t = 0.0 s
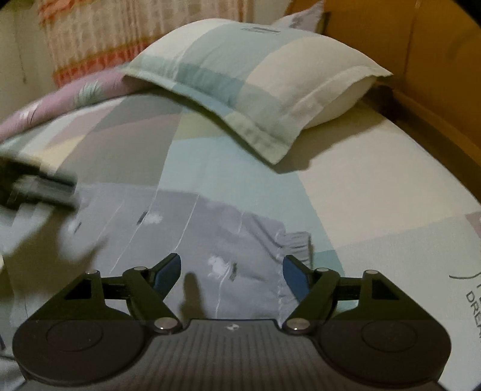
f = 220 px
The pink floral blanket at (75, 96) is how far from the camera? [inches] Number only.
24.3
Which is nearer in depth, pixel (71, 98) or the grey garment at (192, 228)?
grey garment at (192, 228)
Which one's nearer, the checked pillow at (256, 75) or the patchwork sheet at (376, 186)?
patchwork sheet
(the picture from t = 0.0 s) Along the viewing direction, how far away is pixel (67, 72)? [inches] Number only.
63.4
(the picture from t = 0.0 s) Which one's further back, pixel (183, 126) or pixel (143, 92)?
pixel (143, 92)
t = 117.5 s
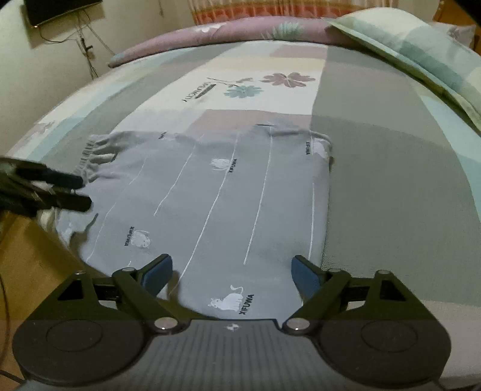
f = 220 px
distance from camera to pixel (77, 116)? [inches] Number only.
19.4
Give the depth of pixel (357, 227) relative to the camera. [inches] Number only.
6.3
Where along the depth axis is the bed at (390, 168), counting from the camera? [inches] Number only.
7.8
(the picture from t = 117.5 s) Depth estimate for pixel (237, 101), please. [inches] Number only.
13.5
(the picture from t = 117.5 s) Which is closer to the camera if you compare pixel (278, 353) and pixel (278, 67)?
pixel (278, 353)
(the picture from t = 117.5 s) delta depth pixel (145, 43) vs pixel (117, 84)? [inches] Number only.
13.8
